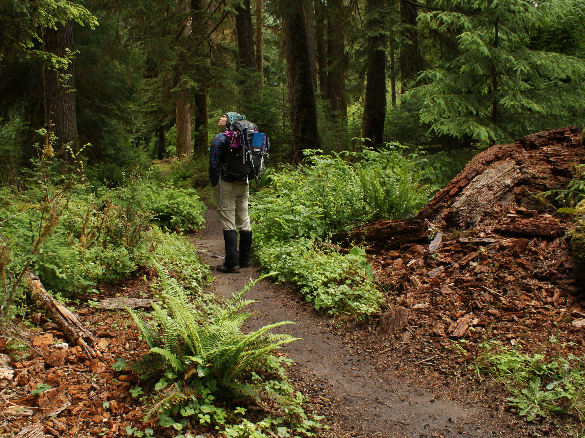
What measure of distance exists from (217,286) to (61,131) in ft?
19.6

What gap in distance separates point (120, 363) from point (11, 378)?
2.22ft

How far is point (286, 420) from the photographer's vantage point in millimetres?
2695

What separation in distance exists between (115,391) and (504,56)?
7.24 meters

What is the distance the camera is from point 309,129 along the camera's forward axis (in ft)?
37.5

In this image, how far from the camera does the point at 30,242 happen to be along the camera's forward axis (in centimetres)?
381

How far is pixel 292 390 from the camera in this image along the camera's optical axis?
9.92 feet

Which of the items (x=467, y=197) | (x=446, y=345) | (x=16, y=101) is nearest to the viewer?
(x=446, y=345)

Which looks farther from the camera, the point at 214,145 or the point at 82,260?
the point at 214,145

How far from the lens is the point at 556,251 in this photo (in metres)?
4.11

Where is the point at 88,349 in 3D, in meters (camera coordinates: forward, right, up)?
(3.03, -1.64, -1.04)

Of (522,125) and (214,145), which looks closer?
(214,145)

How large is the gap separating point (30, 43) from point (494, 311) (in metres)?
7.28

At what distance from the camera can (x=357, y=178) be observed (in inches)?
278

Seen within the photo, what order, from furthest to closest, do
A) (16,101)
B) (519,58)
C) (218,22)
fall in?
(218,22) > (16,101) > (519,58)

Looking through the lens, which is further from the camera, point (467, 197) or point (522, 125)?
point (522, 125)

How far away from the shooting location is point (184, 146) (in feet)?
67.2

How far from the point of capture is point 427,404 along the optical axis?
2971 millimetres

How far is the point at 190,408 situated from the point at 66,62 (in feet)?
15.9

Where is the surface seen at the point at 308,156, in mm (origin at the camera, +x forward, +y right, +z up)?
(10574, 431, 1723)

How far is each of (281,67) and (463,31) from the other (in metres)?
16.0

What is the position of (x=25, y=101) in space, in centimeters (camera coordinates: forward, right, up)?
(1123, -796, 350)

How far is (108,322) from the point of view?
362 centimetres
